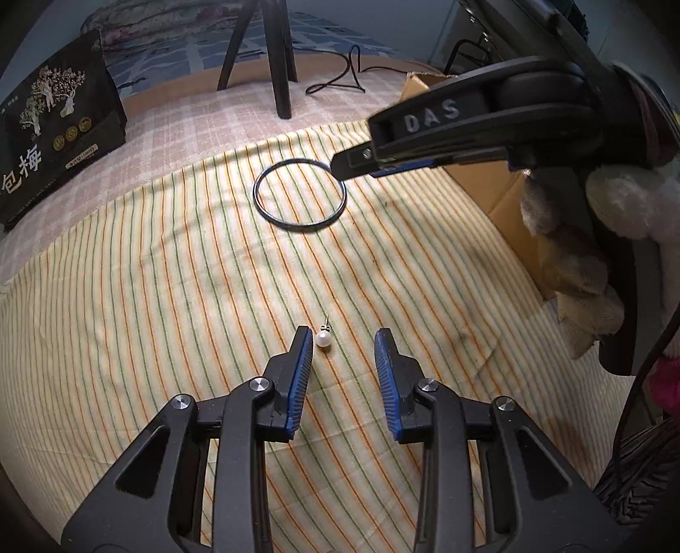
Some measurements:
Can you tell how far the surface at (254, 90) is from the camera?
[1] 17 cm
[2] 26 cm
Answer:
[2] 26 cm
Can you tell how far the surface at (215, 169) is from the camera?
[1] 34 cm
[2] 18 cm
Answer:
[2] 18 cm
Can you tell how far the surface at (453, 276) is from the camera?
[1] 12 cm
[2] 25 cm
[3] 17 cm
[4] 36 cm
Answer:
[3] 17 cm
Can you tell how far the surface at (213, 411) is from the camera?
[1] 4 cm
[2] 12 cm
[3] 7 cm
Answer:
[3] 7 cm
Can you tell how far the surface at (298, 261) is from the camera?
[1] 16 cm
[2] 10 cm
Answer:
[1] 16 cm
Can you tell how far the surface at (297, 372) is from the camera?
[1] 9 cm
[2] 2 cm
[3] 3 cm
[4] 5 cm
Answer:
[1] 9 cm
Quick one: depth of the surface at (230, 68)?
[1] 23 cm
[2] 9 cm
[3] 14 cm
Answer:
[1] 23 cm
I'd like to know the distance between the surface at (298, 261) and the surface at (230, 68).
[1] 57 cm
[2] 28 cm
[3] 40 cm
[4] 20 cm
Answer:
[2] 28 cm
